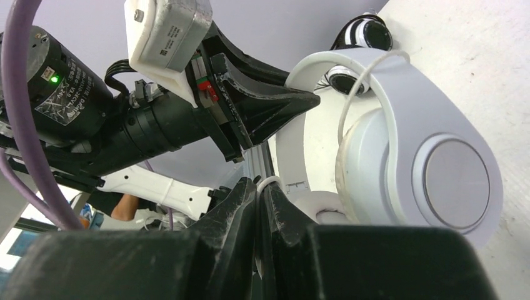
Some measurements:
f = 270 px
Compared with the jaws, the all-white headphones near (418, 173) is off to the right.
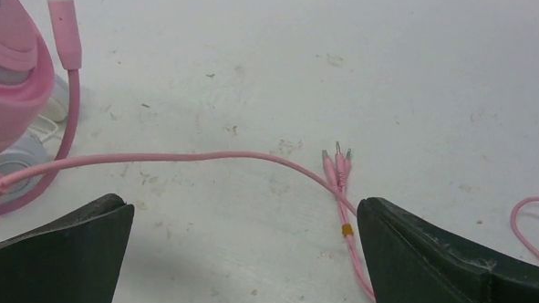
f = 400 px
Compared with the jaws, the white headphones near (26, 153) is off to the left.
